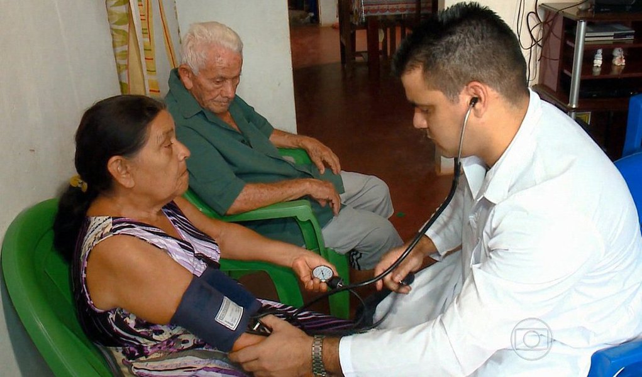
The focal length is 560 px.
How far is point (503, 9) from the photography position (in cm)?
284

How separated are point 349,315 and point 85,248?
1.18 m

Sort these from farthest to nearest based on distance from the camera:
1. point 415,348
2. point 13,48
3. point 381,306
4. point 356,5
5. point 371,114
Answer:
point 356,5
point 371,114
point 381,306
point 13,48
point 415,348

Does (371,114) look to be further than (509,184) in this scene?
Yes

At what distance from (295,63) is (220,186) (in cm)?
466

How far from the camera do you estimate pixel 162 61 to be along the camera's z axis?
2.61m

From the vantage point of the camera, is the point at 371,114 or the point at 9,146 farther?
the point at 371,114

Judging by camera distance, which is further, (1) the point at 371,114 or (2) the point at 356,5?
(2) the point at 356,5

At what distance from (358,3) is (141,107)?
4.43m

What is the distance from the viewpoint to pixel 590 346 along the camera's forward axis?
1.06m

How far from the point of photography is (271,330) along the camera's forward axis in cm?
125

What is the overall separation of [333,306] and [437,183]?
1.49 meters

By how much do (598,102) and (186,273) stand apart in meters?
2.34

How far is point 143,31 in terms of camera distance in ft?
6.68

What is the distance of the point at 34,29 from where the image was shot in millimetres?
1351

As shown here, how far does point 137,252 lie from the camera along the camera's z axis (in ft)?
3.69

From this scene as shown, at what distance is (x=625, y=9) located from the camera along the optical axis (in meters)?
2.57

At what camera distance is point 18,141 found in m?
1.21

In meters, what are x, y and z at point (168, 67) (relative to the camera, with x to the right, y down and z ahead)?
(-0.75, -0.60, 2.74)

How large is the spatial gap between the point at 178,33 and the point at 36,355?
2050 millimetres

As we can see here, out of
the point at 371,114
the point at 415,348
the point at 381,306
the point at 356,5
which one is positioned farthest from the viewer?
the point at 356,5

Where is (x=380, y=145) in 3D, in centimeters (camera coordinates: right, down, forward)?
(41, -29, 378)

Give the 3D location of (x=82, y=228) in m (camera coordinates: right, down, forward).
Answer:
(-0.52, 0.09, 1.21)
